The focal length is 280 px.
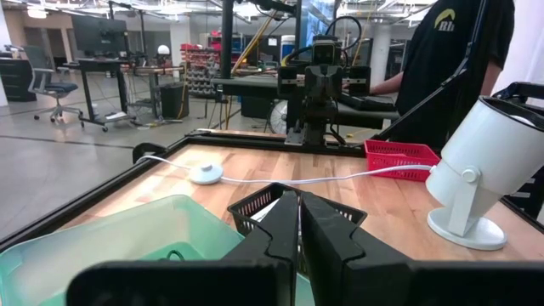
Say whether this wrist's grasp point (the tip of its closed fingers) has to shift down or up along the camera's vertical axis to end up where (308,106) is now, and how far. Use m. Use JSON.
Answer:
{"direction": "up", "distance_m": 0.149}

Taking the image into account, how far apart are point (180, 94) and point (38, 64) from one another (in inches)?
72.10

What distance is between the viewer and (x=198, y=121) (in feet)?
11.535

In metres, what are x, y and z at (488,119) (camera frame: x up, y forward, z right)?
(0.049, 0.369, 0.290)

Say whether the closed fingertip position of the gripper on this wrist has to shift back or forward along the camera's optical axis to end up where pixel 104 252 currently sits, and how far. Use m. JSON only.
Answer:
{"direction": "forward", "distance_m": 0.211}

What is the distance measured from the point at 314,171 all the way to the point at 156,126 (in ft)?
10.214

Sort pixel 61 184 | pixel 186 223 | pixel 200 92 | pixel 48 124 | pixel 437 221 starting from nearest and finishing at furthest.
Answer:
pixel 186 223 < pixel 437 221 < pixel 61 184 < pixel 48 124 < pixel 200 92

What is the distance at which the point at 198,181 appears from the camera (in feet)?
1.980

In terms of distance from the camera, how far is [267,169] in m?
0.680

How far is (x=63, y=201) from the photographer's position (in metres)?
1.891

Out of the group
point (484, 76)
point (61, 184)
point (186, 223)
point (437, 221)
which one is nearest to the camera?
point (186, 223)

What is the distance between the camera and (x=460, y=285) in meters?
0.035

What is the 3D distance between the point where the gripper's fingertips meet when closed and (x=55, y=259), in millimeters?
320

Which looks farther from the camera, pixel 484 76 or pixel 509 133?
pixel 484 76

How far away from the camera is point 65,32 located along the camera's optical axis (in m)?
3.954

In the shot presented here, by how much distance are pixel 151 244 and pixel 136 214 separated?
0.043 meters

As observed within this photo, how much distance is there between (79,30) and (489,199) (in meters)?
4.231

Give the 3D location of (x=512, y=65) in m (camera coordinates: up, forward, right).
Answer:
(1.097, 3.291, 2.870)

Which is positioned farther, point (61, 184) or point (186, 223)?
point (61, 184)

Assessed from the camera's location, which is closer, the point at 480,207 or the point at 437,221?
the point at 480,207

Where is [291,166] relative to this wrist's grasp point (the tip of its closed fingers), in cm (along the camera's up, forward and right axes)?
(-0.7, 58.7, 3.2)

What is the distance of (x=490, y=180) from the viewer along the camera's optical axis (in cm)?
37.2

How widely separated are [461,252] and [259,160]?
47.1 cm

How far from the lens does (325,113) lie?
0.745m

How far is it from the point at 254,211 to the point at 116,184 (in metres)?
0.308

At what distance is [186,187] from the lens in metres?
0.590

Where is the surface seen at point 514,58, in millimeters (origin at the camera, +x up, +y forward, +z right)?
(1168, 3260, 2872)
